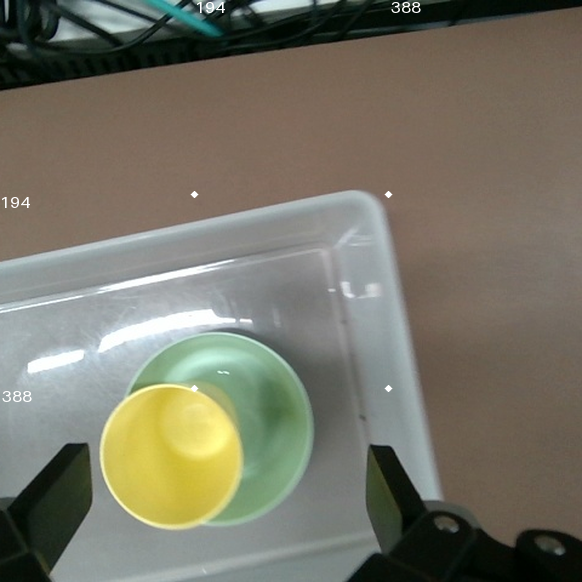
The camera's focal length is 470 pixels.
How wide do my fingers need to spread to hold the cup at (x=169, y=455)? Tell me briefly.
Maybe 3.1 inches.
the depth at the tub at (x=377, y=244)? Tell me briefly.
Looks like 9.7 inches.
